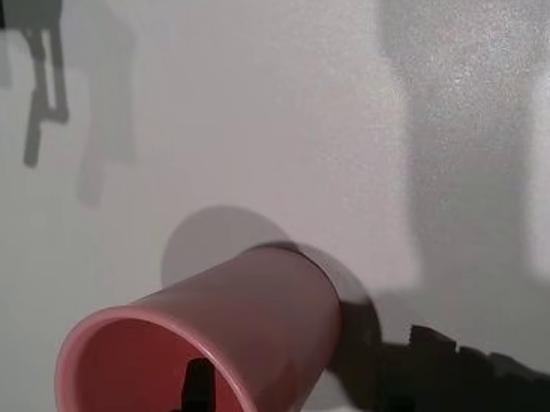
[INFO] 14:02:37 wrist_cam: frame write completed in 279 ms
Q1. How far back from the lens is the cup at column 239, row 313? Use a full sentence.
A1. The estimated depth of the cup at column 239, row 313 from the camera is 156 millimeters.

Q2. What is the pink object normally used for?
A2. holding drinks

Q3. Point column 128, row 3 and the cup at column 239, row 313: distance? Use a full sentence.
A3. The distance from point column 128, row 3 to the cup at column 239, row 313 is 134 millimeters.

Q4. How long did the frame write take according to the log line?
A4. The frame write took 279 ms.

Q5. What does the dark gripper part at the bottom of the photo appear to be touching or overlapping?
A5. the pink cup

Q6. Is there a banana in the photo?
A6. No, there is no banana in the photo.

